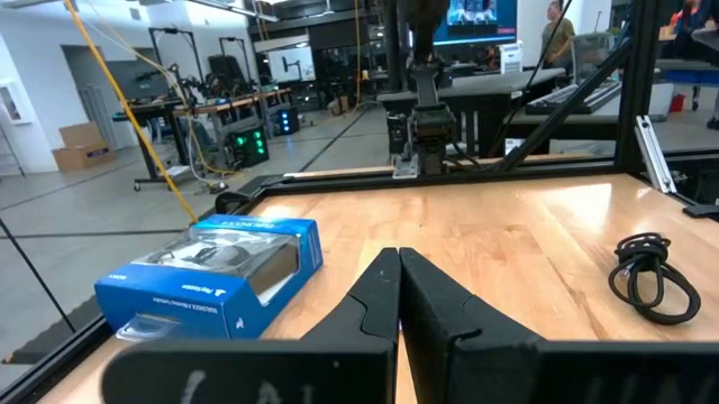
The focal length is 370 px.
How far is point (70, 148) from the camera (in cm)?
591.8
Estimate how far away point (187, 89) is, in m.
4.51
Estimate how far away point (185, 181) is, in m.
4.62
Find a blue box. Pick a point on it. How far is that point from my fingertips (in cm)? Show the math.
Where the fingertips would meet: pixel (396, 268), depth ≈ 11.0 cm
Blue box: pixel (206, 302), depth ≈ 32.4 cm
Ahead = object depth − fingertip depth = 32.4 − 11.0 = 21.4 cm
Right of the fingertips ≈ -15.0 cm
Down from the fingertips ≈ 6.8 cm
Distance = √(ahead² + right² + down²) = √(21.4² + (-15.0)² + 6.8²) = 27.0 cm
